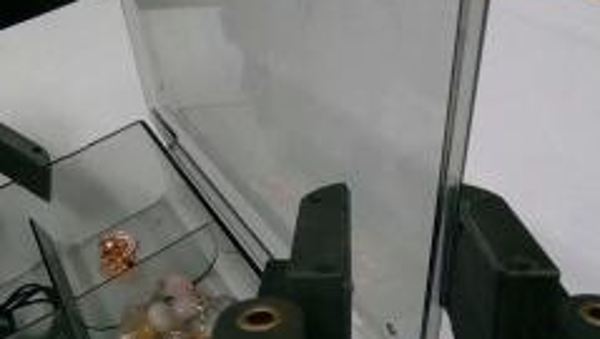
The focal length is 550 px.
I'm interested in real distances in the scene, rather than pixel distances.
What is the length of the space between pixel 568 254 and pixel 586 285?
15 mm

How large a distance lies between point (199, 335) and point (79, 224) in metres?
0.095

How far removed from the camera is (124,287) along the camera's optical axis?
21.0cm

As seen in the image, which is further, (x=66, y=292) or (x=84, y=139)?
(x=84, y=139)

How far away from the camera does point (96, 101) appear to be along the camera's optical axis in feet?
1.193

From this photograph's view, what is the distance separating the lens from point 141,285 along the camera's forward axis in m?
0.213

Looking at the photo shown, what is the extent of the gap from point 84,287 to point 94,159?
0.055 meters

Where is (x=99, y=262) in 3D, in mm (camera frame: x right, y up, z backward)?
(-88, -42, -250)

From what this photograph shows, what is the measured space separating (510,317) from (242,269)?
164 mm

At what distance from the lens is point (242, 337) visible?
64mm

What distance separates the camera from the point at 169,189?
27.3 centimetres

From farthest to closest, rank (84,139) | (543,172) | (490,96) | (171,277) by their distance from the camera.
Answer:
(84,139)
(490,96)
(543,172)
(171,277)

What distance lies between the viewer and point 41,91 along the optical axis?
0.388 meters

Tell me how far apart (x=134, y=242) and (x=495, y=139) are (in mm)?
176

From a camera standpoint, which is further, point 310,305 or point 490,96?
point 490,96

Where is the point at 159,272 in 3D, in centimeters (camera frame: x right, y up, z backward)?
(-5.4, -4.0, -21.5)

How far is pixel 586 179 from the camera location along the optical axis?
23.0 centimetres

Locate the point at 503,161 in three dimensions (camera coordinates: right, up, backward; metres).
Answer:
(0.095, 0.004, -0.249)

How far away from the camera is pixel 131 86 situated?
1.216 feet

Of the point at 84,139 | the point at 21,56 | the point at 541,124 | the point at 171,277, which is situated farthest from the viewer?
the point at 21,56

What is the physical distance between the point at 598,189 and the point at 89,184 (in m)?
0.222

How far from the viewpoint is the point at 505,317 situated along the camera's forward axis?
0.070 metres

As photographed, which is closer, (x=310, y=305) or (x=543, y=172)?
(x=310, y=305)
